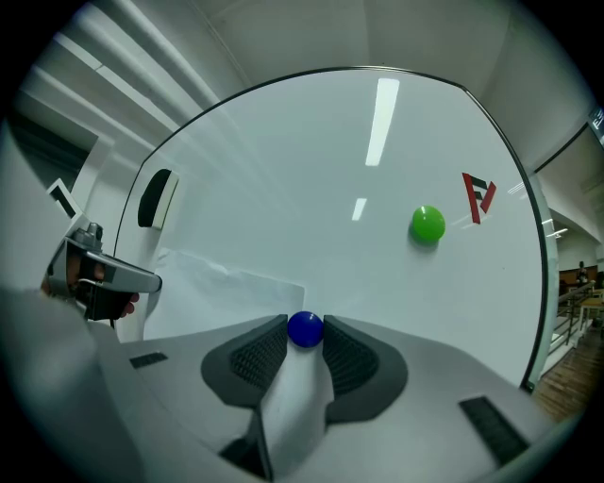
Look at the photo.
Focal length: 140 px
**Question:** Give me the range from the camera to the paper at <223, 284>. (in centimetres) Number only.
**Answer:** 13.6

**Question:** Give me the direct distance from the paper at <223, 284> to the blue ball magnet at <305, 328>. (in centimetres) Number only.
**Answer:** 9.6

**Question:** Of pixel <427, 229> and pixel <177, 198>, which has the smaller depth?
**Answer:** pixel <427, 229>

